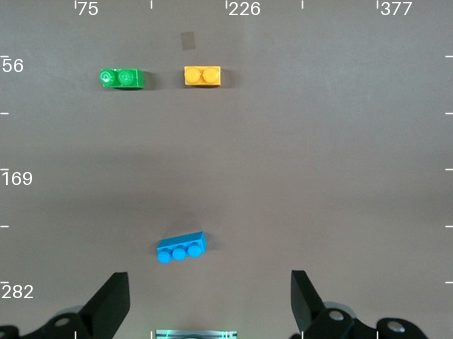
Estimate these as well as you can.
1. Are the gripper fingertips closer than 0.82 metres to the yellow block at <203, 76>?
yes
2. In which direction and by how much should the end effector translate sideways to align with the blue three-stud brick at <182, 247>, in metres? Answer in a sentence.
It comes to 0.086 metres left.
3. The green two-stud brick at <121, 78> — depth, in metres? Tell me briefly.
About 0.473 metres from the camera.
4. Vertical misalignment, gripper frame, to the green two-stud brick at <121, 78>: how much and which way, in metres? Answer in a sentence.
The green two-stud brick at <121, 78> is 0.198 metres up.
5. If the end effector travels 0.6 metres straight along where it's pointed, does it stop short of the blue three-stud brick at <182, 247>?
no
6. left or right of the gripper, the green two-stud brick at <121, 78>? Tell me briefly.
Left.
